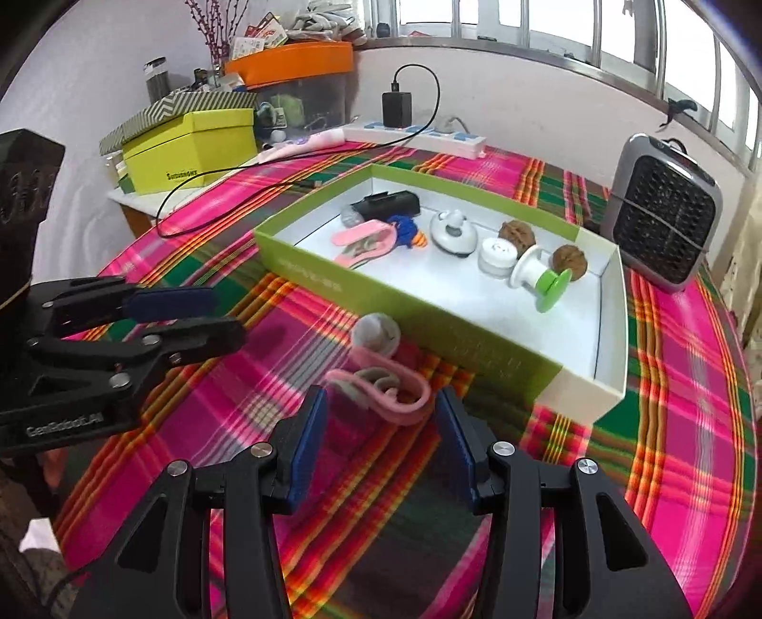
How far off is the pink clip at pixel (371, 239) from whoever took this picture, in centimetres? 20.0 centimetres.
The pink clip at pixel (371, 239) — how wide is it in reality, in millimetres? 25 millimetres.
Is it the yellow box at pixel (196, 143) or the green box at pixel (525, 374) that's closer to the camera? The green box.
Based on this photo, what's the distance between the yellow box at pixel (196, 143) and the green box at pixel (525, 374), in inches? 19.0 inches.
